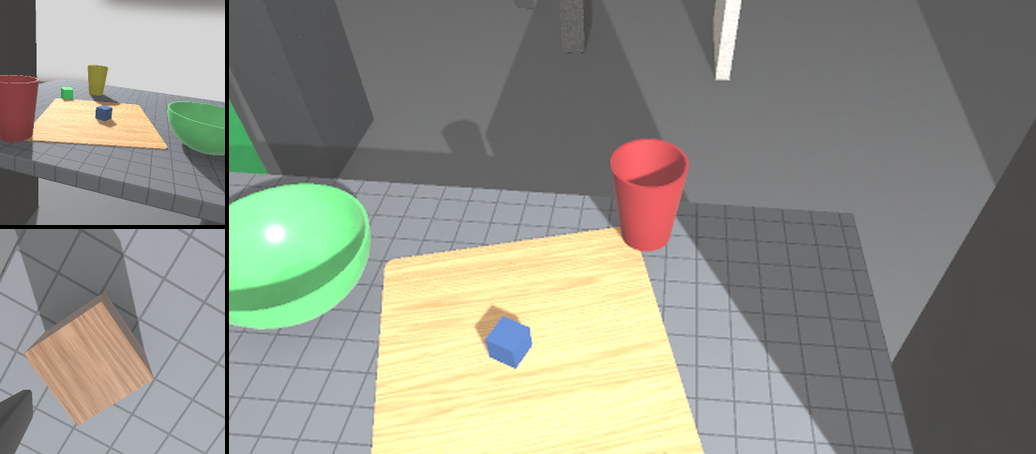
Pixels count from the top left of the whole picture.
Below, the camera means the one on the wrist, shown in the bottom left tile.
Pixel (223,376) vs the cube seen at (90,360): is the first one farther from the camera? Answer: Yes.
Pixel (202,356) vs pixel (74,323): is the first one farther from the camera? Answer: Yes.
Pixel (200,244) vs pixel (174,416): is the first one farther from the camera? Answer: No.
What depth would a depth sensor at the camera report for pixel (205,420), in meters? No need to be exact. Answer: That's 0.23m.
In this picture, how far from the camera is pixel (188,376), in meters? No need to be exact. Answer: 0.22m, roughly.
